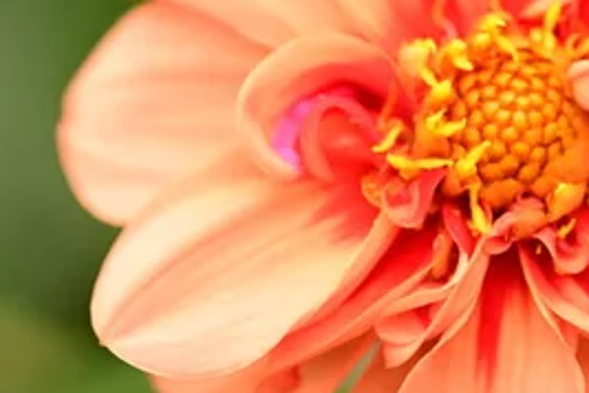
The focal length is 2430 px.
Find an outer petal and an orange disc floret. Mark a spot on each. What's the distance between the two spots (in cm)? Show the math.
Outer petal: pixel (230, 270), depth ≈ 25.0 cm
Orange disc floret: pixel (501, 120), depth ≈ 25.1 cm
Offset in the image plane ≈ 3.2 cm
Depth offset = 25.1 - 25.0 = 0.1 cm
Distance = sqrt(offset in the image plane^2 + depth offset^2) = sqrt(3.2^2 + 0.1^2) = 3.2 cm
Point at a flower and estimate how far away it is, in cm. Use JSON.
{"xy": [484, 155], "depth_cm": 25.0}
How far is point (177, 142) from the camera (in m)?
0.261
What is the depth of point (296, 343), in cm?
23.9
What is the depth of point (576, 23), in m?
0.256
